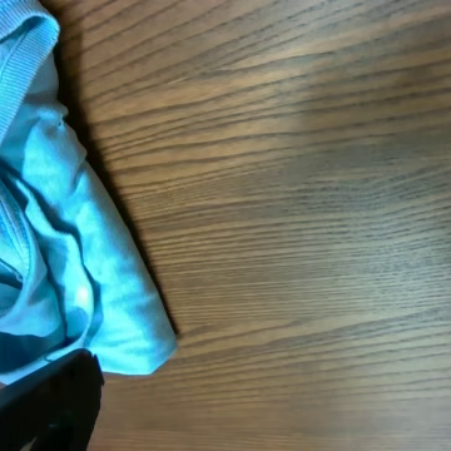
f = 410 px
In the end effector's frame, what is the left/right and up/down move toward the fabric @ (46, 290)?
0.143 meters to the left, then 0.065 meters down
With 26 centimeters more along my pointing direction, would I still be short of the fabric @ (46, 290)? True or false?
False
